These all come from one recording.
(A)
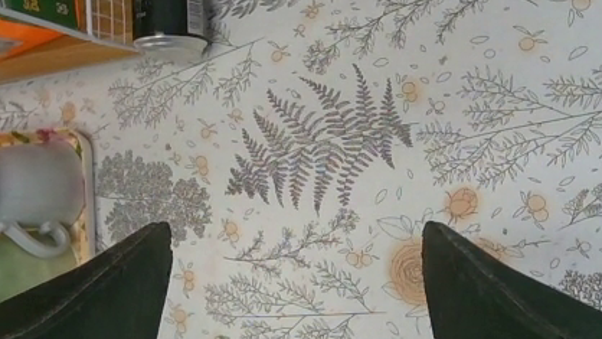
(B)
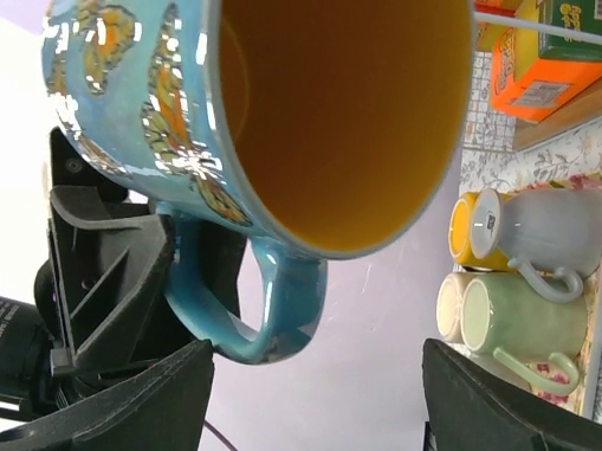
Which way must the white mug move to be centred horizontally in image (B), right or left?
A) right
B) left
B
